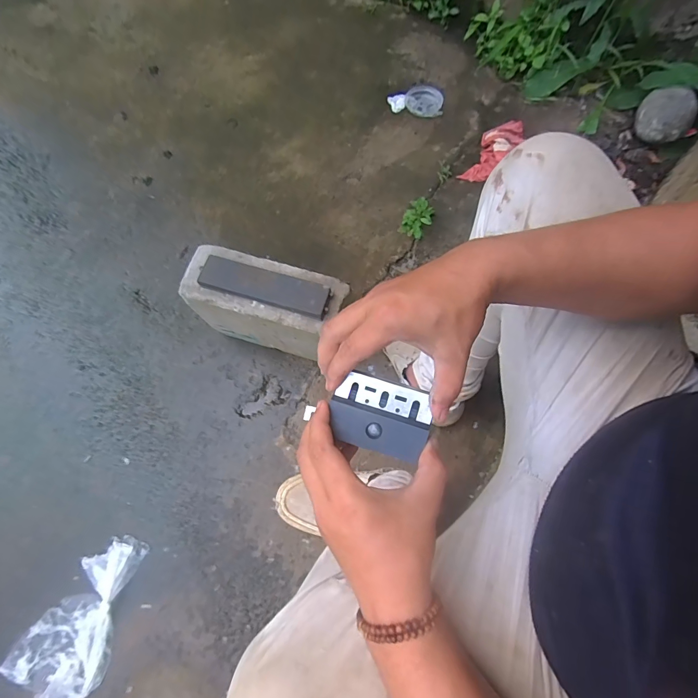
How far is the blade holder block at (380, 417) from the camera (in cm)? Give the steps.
Edge pixels: (329, 402), (430, 434)
True span ≈ 8.7 cm
Span in pixels = √((430 − 329)² + (434 − 402)²) = 106 px
Focal length ≈ 370 px
Depth = focal length × true span / span in pixels = 370 × 8.7 / 106 = 30.4 cm
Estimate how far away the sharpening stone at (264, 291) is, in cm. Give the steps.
Edge pixels: (201, 268), (328, 303)
True span ≈ 20.2 cm
Span in pixels = √((328 − 201)² + (303 − 268)²) = 132 px
Depth = focal length × true span / span in pixels = 370 × 20.2 / 132 = 56.6 cm
